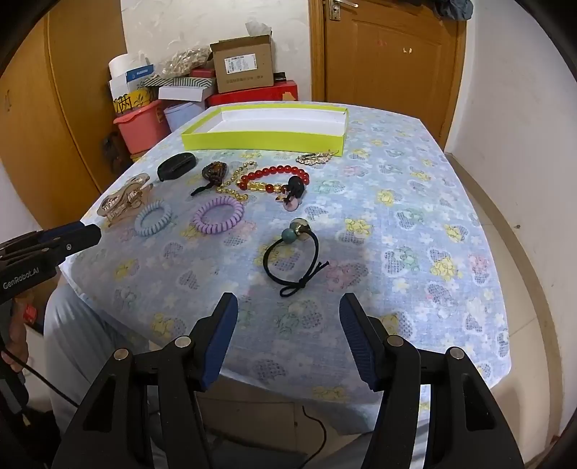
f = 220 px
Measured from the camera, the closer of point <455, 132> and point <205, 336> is point <205, 336>.
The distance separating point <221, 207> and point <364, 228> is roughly 15.2 cm.
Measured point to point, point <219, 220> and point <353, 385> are 19.4 cm apart.
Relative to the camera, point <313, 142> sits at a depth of 29.4 cm.
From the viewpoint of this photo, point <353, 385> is 11.9 cm away.
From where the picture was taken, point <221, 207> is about 23.8 cm away.
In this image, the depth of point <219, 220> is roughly 22.5 cm.
